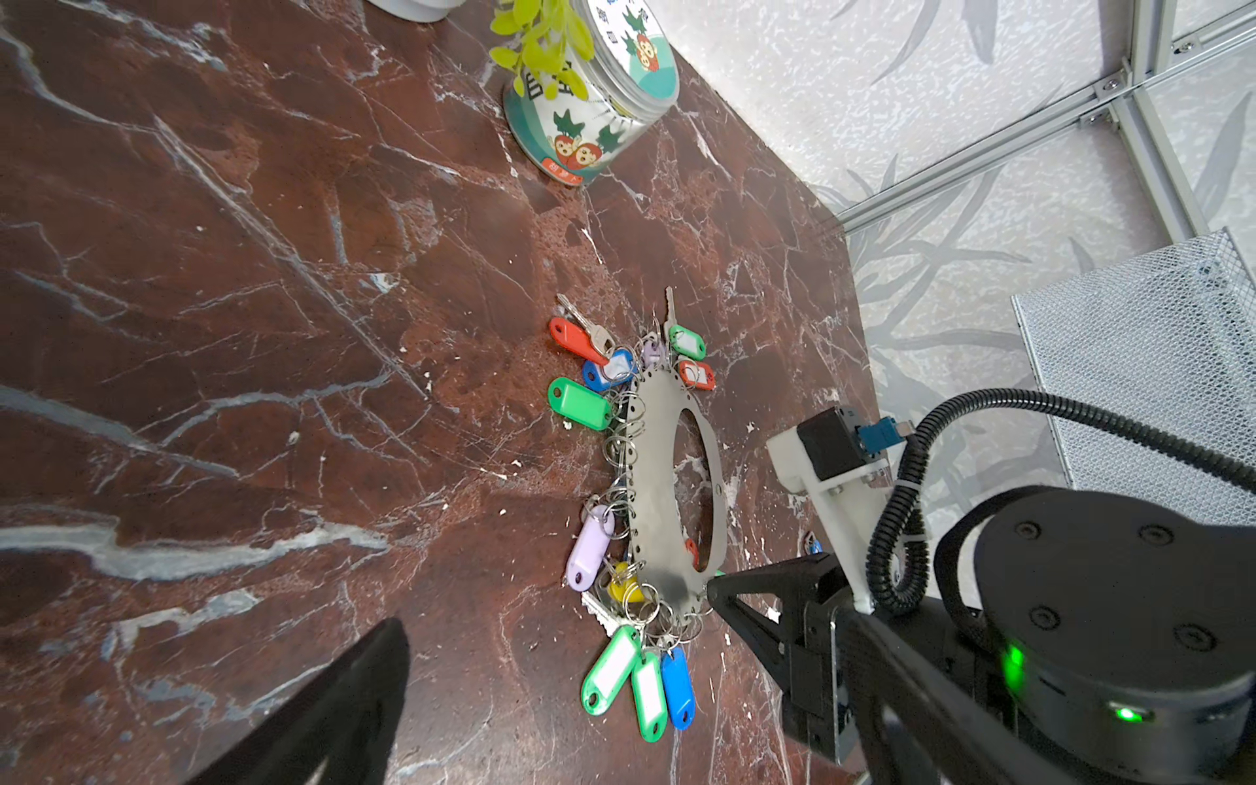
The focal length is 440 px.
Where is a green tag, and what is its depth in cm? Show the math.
Location: (573, 399)
Endpoints: (548, 388), (610, 419)
Size in the image = sqrt((610 - 548)^2 + (419 - 388)^2) = 69 px
Physical size ≈ 4.7 cm
Distance = focal length * physical size / size in the image = 440 * 4.7 / 69 = 30.0 cm
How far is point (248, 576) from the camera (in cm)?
16.1
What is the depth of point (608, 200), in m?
0.353
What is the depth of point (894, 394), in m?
0.763
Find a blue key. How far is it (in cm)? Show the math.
Location: (678, 688)
Endpoints: (670, 652), (686, 728)
Size in the image = sqrt((686 - 670)^2 + (728 - 652)^2) = 78 px
Physical size ≈ 4.9 cm
Distance = focal length * physical size / size in the image = 440 * 4.9 / 78 = 27.6 cm
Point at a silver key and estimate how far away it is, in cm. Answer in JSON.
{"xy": [599, 336], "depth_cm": 30.6}
